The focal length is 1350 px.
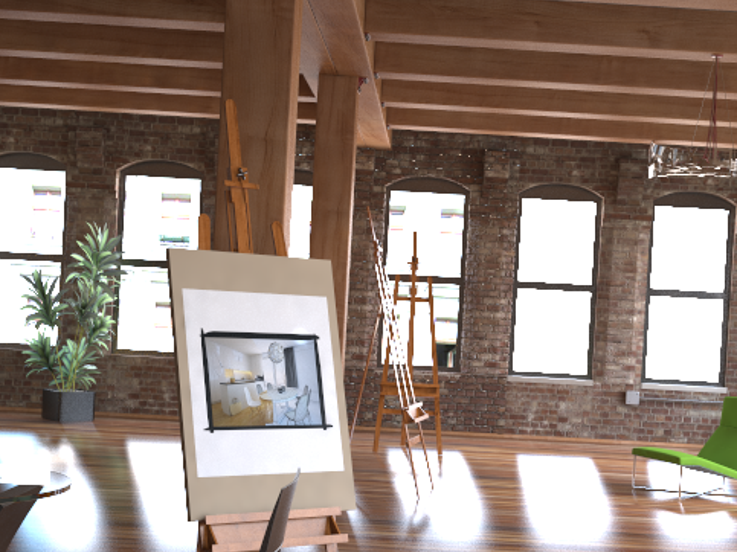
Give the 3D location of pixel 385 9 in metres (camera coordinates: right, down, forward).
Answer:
(0.11, -1.68, 8.65)

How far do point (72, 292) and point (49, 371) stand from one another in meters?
0.91

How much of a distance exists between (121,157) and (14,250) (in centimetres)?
161

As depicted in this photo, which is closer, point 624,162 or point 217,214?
point 217,214

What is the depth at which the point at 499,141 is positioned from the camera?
14.9 metres

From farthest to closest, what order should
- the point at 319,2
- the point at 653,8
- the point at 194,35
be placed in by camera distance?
the point at 194,35, the point at 653,8, the point at 319,2

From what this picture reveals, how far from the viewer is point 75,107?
13.3 m

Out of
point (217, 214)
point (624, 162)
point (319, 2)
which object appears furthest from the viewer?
point (624, 162)

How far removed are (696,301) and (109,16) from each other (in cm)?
837

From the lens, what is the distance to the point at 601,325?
48.7ft

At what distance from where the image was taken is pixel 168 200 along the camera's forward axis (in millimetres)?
15232

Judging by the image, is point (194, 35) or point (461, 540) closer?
point (461, 540)

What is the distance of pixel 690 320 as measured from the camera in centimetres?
1492

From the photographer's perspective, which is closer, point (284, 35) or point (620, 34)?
point (284, 35)

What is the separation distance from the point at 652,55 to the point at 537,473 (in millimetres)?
4303

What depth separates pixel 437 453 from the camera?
12863mm

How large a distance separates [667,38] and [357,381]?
7.18 metres

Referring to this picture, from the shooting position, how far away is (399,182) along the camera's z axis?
15.1m

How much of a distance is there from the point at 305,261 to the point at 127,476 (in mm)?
5593

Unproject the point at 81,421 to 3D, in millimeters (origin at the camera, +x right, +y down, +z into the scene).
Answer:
(-2979, 1523, 14254)

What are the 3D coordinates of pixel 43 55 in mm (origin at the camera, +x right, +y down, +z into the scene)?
(-2429, -1649, 10406)

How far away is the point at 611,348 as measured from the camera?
48.6ft

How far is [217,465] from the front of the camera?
4.67 meters
